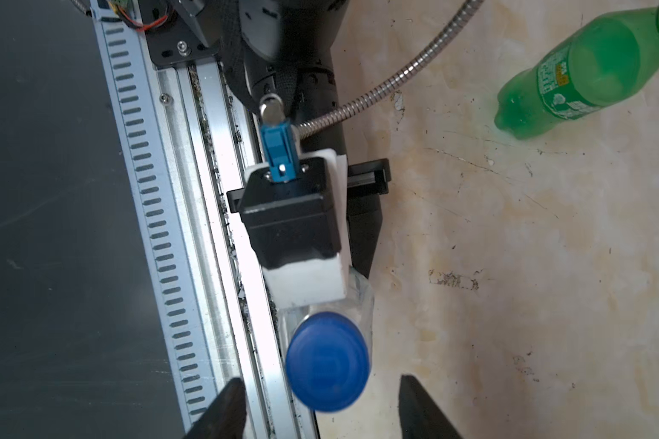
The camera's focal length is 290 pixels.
Input: If the blue cap near <327, 364> started tipping sideways toward the green bottle near <575, 76>, which side of the blue cap near <327, 364>, right or left as the camera sees it, would need a brace?
Output: right
Input: If a visual-servo error is the green bottle near <575, 76>'s pixel position minus the blue cap near <327, 364>'s, does the x part of that error point right or left?
Output: right
Input: If the camera focused exactly on the blue cap near <327, 364>, would the green bottle near <575, 76> be blurred because it lies in front of the focus or behind the focus?
Output: behind the focus
Input: If the image is read out row by row starting from the top, is the blue cap near <327, 364> reached after the green bottle near <575, 76>?
Output: yes
